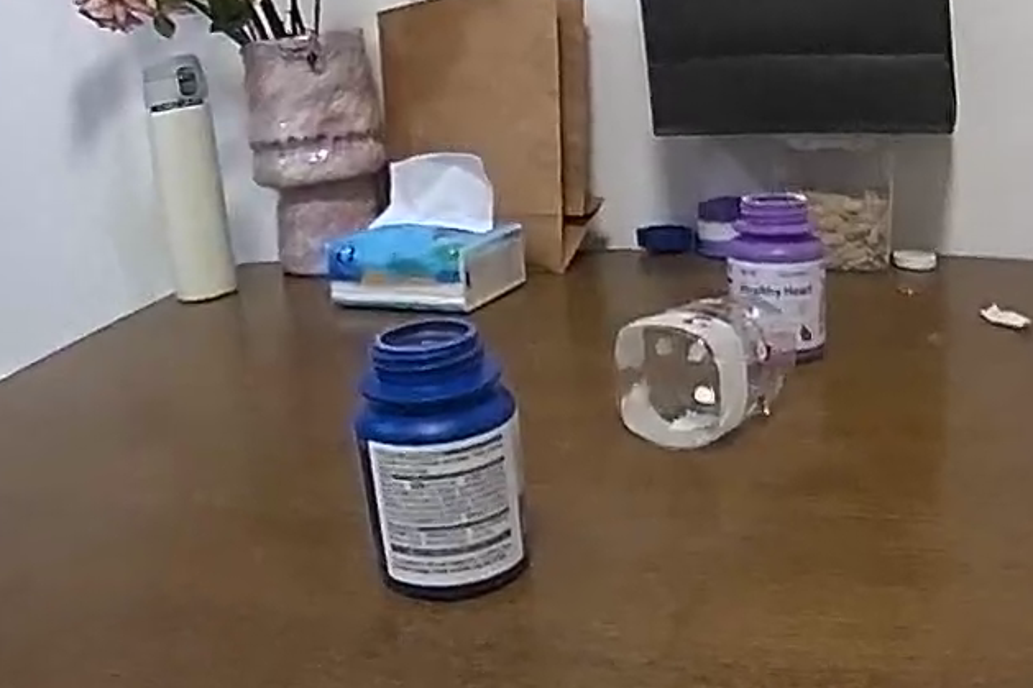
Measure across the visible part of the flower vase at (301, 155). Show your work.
Actual size ≈ 12.5 cm
Opposite edges: (253, 160), (384, 148)
Apparent size = √((384 − 253)² + (160 − 148)²) = 132 px
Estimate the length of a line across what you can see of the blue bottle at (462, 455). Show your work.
Actual size ≈ 5.9 cm
Opposite edges: (361, 469), (519, 448)
Apparent size = √((519 − 361)² + (469 − 448)²) = 159 px
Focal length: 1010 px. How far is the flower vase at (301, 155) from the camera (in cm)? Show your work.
Distance = focal length × actual size ÷ apparent size = 1010 × 12.5 ÷ 132 = 95.6 cm
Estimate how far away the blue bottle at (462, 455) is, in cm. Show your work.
Distance = focal length × actual size ÷ apparent size = 1010 × 5.9 ÷ 159 = 37.5 cm
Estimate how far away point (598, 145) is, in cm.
91.2
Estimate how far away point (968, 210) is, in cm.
80.8
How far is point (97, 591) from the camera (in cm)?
42.1
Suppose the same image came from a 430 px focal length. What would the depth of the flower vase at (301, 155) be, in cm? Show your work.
Distance = focal length × actual size ÷ apparent size = 430 × 12.5 ÷ 132 = 40.7 cm
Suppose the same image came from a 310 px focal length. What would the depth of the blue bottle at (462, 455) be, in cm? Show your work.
Distance = focal length × actual size ÷ apparent size = 310 × 5.9 ÷ 159 = 11.5 cm
